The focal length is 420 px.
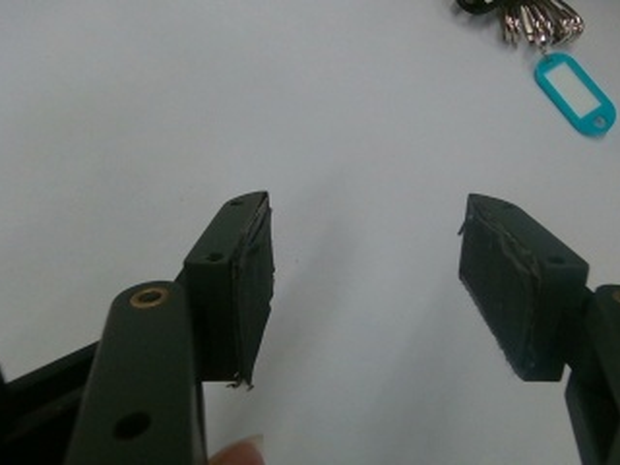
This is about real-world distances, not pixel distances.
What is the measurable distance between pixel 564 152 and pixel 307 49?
0.129 metres

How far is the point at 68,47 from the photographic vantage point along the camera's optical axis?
0.175 meters

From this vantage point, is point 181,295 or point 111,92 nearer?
point 181,295

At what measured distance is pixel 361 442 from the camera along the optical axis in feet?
0.452

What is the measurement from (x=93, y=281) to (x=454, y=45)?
189 mm

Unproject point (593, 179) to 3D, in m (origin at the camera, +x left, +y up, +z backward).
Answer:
(-0.133, 0.025, -0.186)

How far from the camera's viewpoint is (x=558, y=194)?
0.594ft

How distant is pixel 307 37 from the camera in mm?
192

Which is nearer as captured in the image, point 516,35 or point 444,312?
point 444,312

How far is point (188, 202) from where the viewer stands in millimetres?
159

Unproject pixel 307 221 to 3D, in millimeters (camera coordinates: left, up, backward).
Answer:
(1, 4, -162)

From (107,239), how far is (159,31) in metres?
0.094

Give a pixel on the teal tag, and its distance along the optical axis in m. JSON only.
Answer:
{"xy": [576, 92], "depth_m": 0.197}

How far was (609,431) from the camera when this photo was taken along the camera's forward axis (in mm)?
60

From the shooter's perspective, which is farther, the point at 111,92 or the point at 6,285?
the point at 111,92

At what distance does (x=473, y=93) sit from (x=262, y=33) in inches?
3.99

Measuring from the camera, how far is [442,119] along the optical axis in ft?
0.612

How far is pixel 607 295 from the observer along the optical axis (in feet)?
0.227
